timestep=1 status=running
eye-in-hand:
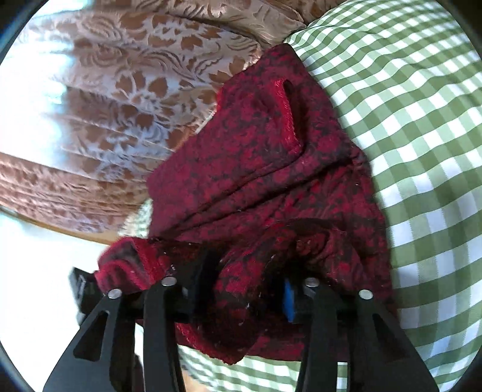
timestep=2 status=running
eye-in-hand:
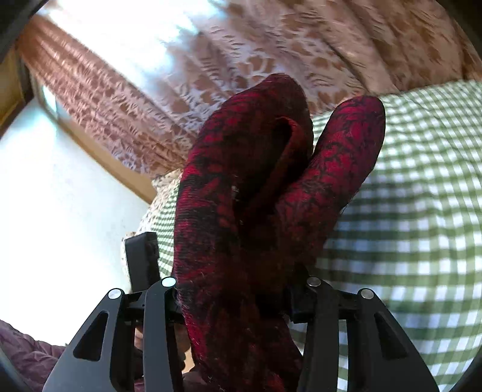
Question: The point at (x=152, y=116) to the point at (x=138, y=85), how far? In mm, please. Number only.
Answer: 156

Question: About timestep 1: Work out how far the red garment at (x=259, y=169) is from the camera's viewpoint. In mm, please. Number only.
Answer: 161

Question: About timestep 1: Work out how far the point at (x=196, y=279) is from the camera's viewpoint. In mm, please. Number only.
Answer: 82

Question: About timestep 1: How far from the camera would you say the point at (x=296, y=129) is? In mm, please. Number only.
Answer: 134

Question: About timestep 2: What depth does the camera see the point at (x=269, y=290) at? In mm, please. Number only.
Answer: 80

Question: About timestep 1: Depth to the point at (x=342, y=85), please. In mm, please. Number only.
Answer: 145

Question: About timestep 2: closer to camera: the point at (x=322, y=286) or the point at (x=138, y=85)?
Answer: point at (x=322, y=286)

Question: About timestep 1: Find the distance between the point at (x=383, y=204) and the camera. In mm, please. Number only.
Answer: 103

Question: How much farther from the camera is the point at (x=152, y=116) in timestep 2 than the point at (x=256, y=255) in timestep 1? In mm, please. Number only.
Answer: 544

